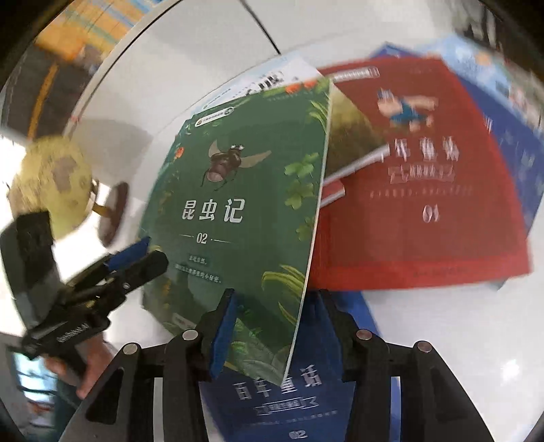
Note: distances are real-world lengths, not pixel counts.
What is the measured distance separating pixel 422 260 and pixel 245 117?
169 mm

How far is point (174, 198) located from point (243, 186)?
0.269 ft

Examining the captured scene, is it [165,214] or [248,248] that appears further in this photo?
[165,214]

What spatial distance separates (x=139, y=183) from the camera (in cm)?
29.8

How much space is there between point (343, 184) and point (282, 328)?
0.097m

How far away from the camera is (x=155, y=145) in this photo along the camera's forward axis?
0.307 metres

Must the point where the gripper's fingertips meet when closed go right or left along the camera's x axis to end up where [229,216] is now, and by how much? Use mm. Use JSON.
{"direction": "left", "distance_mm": 31}

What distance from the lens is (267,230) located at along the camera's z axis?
122mm

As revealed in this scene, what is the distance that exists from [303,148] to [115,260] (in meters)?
0.199

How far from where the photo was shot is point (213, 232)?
142 mm

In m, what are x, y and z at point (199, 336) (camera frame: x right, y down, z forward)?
(-0.030, 0.037, 0.072)

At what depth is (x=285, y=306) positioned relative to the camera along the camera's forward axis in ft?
0.356

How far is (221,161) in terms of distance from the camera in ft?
0.506

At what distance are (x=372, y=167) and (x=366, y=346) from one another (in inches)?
4.31

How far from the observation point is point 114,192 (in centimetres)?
31.9

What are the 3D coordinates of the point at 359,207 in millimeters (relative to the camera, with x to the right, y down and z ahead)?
(53, -21, 122)

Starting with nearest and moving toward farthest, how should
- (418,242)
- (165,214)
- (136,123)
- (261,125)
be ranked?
1. (418,242)
2. (261,125)
3. (165,214)
4. (136,123)

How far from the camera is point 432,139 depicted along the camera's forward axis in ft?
0.341

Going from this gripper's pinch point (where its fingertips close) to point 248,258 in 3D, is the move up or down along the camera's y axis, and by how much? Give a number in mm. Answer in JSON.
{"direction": "up", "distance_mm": 26}

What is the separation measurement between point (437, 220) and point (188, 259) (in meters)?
0.173

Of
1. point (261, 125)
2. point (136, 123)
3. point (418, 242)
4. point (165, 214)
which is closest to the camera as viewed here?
point (418, 242)

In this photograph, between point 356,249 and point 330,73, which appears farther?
point 330,73

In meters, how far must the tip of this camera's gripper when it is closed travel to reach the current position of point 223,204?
0.074

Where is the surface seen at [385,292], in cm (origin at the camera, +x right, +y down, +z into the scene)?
(6.7, 3.1, 11.2)

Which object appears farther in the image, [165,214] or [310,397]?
[165,214]

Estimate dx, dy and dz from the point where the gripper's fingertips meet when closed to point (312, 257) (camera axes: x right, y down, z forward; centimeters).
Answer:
(2.3, -2.6, 0.1)

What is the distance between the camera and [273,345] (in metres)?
0.107
